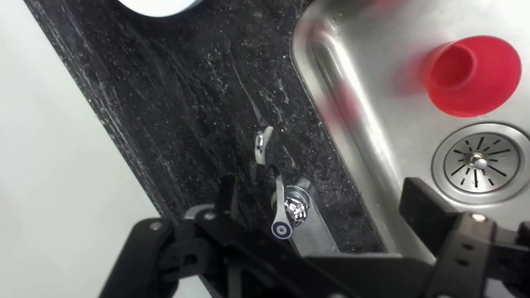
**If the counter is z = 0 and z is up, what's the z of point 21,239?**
0.184 m.

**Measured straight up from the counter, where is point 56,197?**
0.157 m.

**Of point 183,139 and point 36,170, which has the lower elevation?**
Point 183,139.

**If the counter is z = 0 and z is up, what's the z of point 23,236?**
0.183 m.

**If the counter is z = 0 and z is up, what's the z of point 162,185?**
0.092 m.

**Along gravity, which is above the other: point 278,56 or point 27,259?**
Point 27,259.

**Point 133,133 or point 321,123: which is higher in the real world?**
Point 133,133.

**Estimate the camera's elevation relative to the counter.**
0.280 m.

